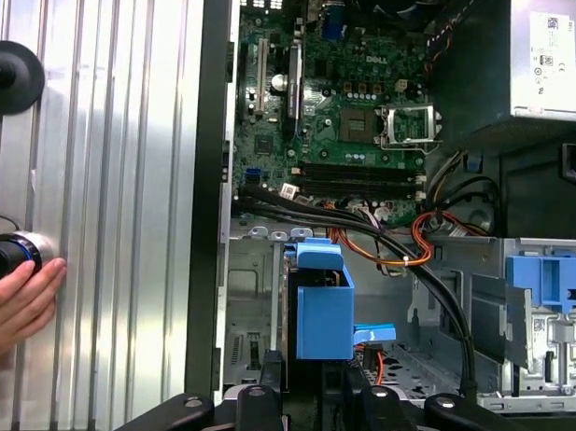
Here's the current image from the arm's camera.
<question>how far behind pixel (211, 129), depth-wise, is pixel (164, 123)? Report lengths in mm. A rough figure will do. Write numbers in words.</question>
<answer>One hundred sixty-eight millimetres</answer>
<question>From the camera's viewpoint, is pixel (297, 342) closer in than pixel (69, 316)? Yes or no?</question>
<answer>Yes</answer>
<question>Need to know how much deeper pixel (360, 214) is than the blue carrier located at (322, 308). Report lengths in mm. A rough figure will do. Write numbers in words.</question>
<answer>Two hundred eighty-two millimetres</answer>
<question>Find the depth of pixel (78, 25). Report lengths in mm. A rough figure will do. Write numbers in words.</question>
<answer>Four hundred thirty-three millimetres</answer>
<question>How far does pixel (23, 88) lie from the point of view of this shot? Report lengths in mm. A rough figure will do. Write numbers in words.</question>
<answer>Four hundred sixteen millimetres</answer>
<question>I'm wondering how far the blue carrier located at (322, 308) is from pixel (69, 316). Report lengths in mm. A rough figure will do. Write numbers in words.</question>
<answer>Three hundred ninety-eight millimetres</answer>
